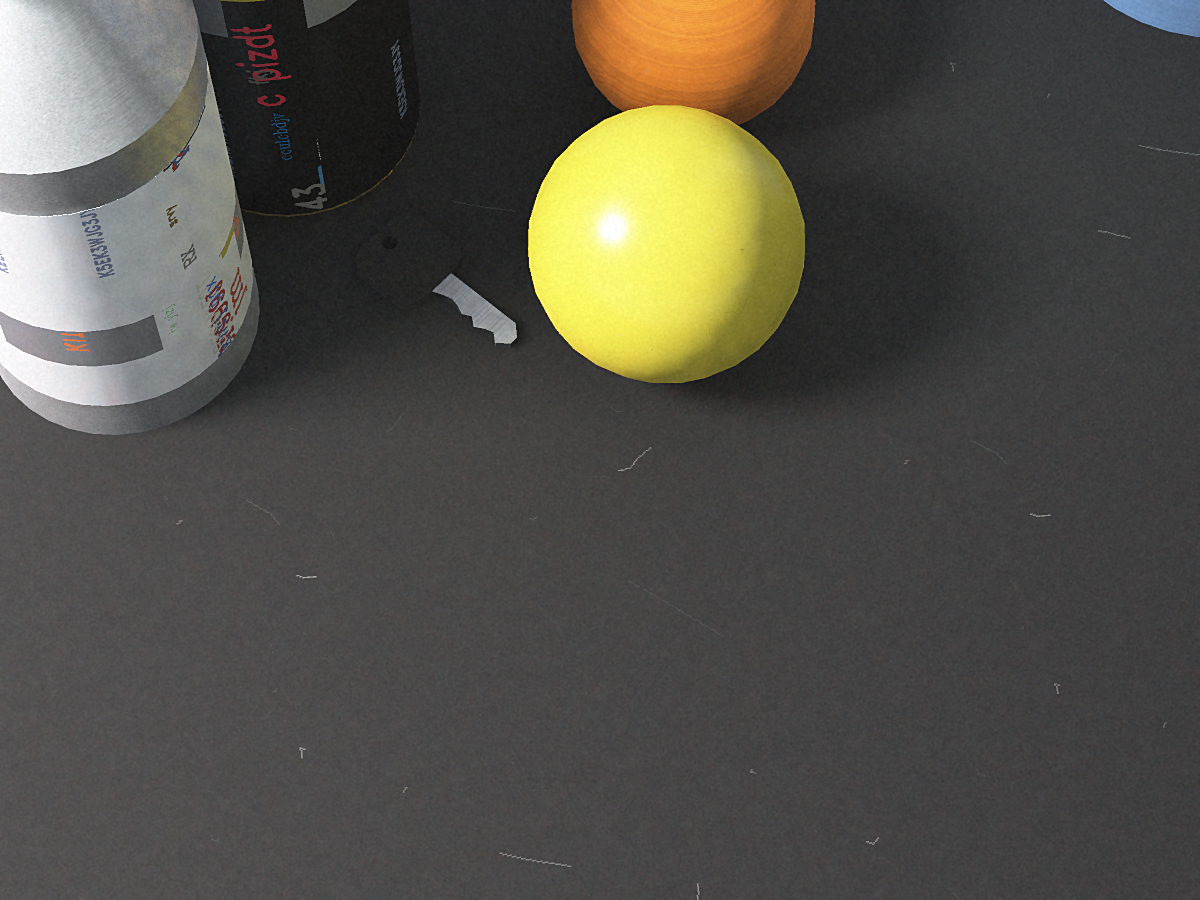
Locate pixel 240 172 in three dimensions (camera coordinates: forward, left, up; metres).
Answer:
(0.766, 0.089, 0.069)

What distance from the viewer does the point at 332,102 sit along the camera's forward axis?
74.3 cm

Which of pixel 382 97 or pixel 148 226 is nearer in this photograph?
pixel 148 226

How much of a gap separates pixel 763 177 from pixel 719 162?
0.012 m

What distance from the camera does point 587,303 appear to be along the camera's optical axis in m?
0.718

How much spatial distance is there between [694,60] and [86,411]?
171 millimetres

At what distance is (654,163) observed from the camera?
0.712 meters

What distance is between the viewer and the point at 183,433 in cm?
75.7

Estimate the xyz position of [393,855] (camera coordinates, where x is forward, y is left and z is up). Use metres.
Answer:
(0.705, 0.047, -0.093)

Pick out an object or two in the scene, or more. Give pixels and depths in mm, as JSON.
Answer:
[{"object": "ball", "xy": [666, 244], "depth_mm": 708}]

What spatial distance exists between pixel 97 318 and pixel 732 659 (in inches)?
6.61

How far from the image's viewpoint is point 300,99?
2.418 ft

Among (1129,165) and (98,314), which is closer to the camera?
(98,314)

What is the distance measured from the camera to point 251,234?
2.571 feet

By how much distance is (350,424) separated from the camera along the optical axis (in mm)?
758

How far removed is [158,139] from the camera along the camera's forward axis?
0.664 metres

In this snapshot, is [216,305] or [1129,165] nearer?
[216,305]
